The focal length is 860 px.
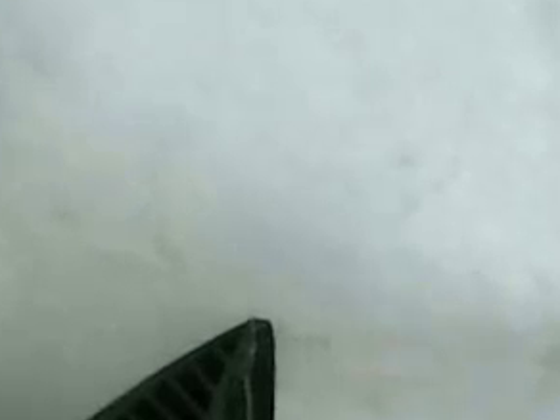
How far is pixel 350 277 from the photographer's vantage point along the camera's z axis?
11.9 centimetres

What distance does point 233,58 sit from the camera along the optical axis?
0.115 metres

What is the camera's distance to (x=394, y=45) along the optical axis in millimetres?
112

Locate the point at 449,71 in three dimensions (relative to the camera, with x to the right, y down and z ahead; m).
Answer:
(0.022, -0.018, 0.112)

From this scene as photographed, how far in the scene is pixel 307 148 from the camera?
116 mm

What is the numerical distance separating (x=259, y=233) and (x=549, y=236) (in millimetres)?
40

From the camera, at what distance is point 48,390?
13.0 cm

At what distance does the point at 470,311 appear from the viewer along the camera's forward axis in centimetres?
12.1

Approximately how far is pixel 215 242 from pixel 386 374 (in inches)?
1.24

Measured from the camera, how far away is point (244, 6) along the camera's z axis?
0.113 metres

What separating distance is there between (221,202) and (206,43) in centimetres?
2.1

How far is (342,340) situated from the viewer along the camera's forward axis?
0.121 m

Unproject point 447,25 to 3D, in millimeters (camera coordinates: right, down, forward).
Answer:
(21, -24, 111)

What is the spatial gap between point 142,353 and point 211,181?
29 millimetres

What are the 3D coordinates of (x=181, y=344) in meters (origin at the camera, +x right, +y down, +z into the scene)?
(-0.014, 0.020, 0.126)

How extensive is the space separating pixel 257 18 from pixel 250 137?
0.050 ft

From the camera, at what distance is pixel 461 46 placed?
0.111 m

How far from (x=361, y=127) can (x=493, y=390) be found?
1.71 inches
